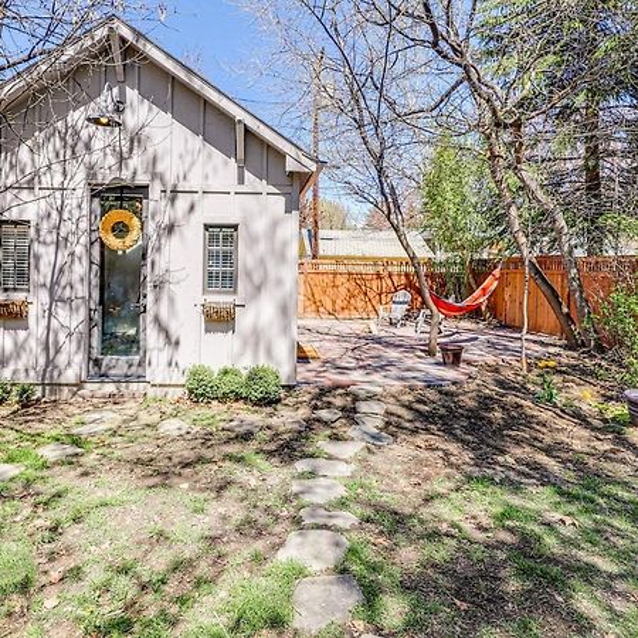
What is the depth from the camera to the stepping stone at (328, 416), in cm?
589.1
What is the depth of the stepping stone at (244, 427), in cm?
552.0
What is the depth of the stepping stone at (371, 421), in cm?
571.7
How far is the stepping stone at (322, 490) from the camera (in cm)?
400.8
